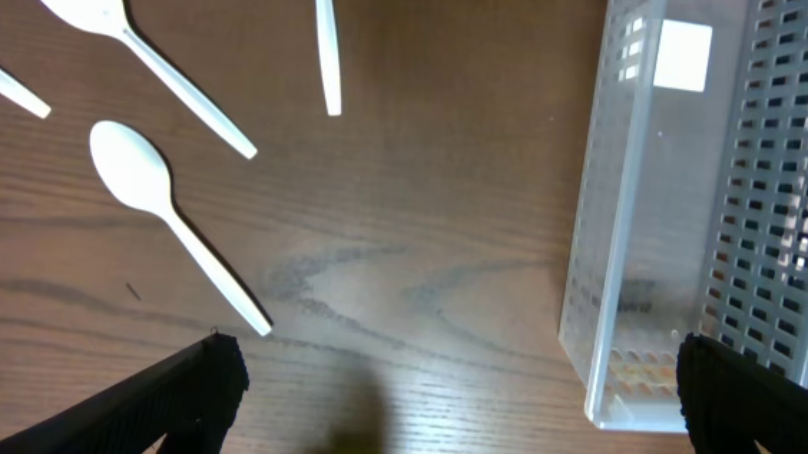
Would moving the gripper left take it toward the white plastic spoon seen at column 328, row 52? True or false?
true

State whether the slim white handle seen at column 169, row 75 lies to the right or left of the white plastic spoon seen at column 328, row 52 as seen in the image.
left

Advancing 520 mm: do the gripper fingertips pass the slim white handle seen at column 169, row 75? True or false?
true

i'm wondering: would 350 mm forward take the fingertips past the white plastic spoon seen at column 328, row 52? True or false?
true

